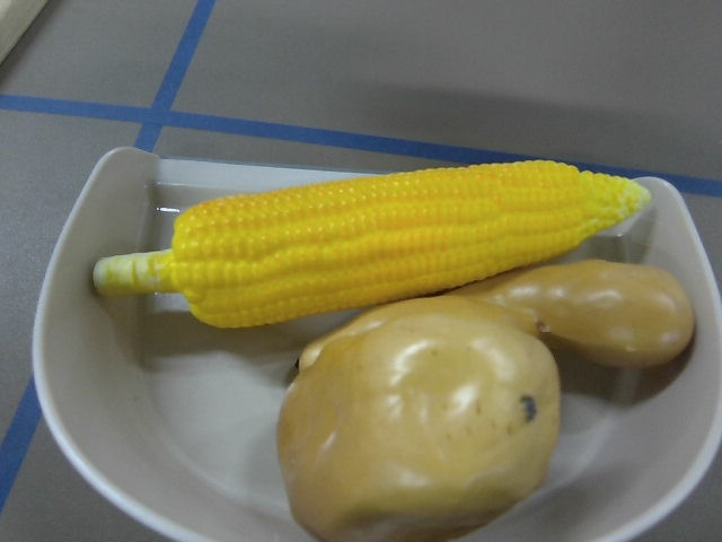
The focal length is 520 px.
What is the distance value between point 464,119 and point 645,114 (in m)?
0.095

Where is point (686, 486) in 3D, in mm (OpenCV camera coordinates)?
(91, 59, 146)

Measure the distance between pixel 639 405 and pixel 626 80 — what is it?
0.183m

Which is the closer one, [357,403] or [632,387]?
[357,403]

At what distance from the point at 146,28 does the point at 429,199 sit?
0.222 meters

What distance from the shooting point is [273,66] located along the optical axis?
286 millimetres

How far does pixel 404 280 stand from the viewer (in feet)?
0.593

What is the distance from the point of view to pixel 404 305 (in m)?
0.158

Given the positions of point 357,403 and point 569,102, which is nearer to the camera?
point 357,403

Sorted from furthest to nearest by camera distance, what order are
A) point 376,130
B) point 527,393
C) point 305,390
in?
point 376,130
point 305,390
point 527,393

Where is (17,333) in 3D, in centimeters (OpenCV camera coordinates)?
(-14.1, 2.4, 21.4)

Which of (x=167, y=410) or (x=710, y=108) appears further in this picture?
(x=710, y=108)

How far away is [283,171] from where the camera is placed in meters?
0.246

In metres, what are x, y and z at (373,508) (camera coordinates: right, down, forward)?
(0.003, 0.055, 0.124)

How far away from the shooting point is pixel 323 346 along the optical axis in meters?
0.166

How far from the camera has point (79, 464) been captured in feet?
0.487

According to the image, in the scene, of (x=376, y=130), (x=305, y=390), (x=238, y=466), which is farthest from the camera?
(x=376, y=130)

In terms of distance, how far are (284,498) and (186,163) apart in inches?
6.09

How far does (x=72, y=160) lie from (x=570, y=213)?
0.752 feet

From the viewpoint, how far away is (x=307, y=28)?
300 millimetres

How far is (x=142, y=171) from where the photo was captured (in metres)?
0.236

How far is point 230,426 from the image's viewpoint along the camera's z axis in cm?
19.4

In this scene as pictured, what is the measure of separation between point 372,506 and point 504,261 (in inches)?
4.01
